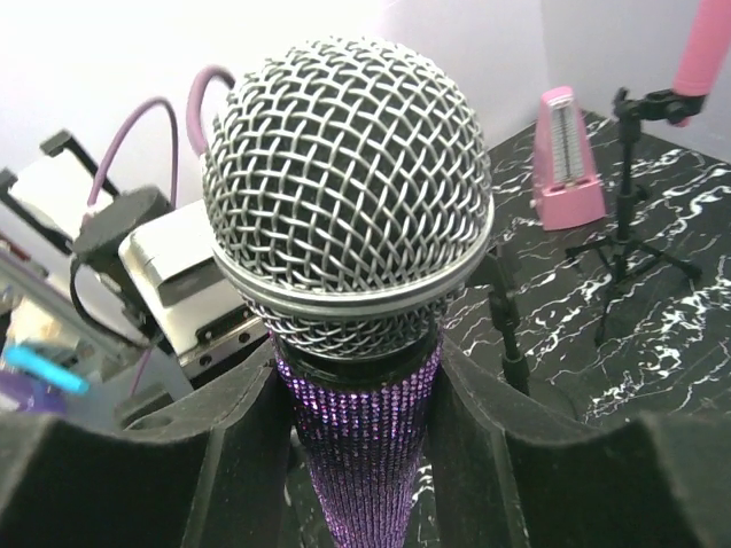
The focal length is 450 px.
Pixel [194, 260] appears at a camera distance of 0.174m.
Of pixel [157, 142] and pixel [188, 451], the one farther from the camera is pixel [157, 142].
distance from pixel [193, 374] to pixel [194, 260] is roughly 0.060m
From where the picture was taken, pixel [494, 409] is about 0.081m away.
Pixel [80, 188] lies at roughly 0.409m from the camera.
